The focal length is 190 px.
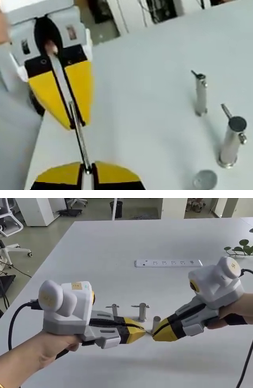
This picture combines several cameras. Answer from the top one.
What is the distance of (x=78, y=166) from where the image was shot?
10.4 centimetres

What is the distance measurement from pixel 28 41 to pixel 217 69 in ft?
1.023

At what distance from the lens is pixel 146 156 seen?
235 mm

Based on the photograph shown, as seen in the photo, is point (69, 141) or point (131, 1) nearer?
point (69, 141)

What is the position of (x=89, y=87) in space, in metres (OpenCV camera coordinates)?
(-0.027, -0.006, 0.138)

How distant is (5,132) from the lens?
0.968ft

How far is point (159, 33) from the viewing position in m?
0.507

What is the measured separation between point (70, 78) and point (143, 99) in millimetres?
199

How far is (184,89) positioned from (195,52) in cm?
12.1

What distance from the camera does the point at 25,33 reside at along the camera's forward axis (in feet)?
0.527

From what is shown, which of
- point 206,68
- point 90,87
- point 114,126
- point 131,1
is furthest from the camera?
point 131,1

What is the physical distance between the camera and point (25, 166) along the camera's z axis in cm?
28.9

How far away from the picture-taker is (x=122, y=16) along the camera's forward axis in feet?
6.059

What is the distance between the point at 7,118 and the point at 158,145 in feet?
0.910

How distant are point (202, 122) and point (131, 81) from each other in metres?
0.170

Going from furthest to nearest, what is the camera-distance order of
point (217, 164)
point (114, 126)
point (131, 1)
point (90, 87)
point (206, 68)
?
1. point (131, 1)
2. point (206, 68)
3. point (114, 126)
4. point (217, 164)
5. point (90, 87)

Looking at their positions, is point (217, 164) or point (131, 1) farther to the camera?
point (131, 1)

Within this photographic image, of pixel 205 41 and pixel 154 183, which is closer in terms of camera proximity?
pixel 154 183

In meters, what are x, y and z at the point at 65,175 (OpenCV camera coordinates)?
(-0.030, 0.044, 0.091)

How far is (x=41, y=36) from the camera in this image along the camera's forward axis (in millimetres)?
178

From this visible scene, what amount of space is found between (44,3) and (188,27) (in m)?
0.427

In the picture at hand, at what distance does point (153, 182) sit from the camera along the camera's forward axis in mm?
204

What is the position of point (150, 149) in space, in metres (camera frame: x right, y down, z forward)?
(0.034, 0.072, 0.241)
